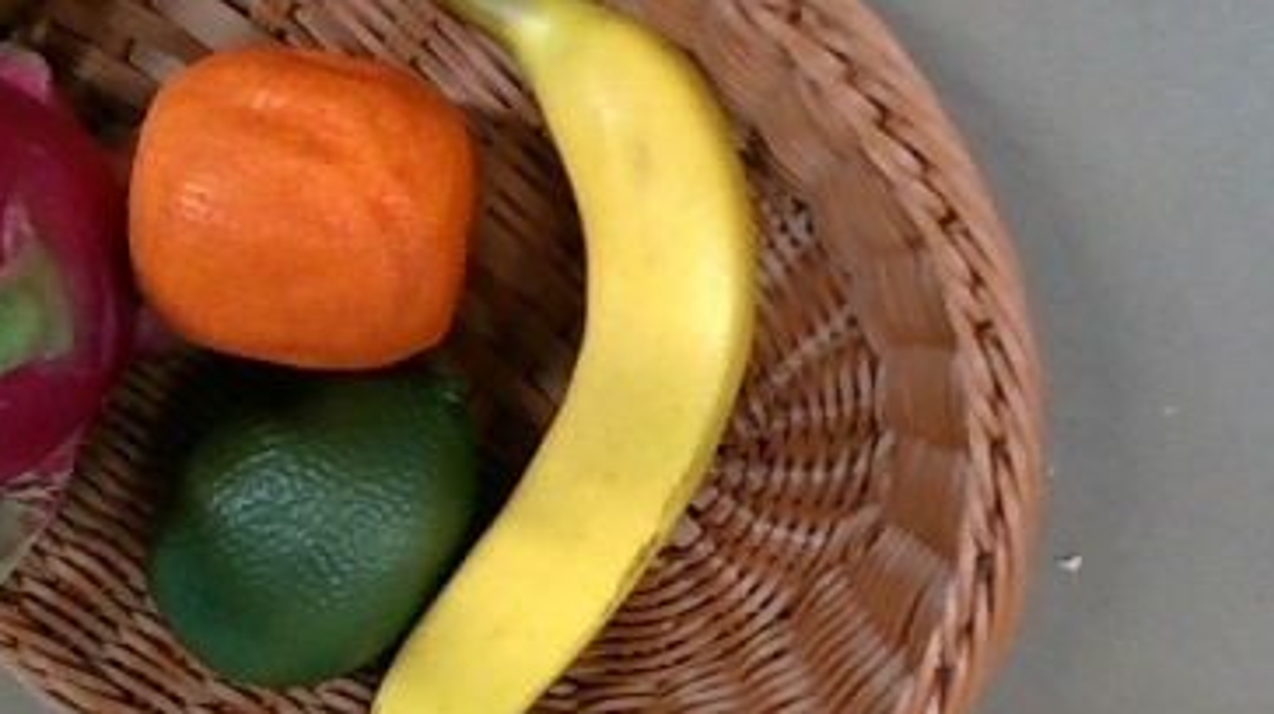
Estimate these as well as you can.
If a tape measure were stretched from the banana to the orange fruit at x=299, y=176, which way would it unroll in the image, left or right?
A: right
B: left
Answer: B: left
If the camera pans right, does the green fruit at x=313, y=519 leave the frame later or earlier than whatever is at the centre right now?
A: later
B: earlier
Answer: B: earlier
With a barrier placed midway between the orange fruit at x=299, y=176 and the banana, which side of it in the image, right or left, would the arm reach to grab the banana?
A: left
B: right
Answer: B: right
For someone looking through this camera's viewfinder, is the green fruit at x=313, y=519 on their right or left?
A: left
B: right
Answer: A: left
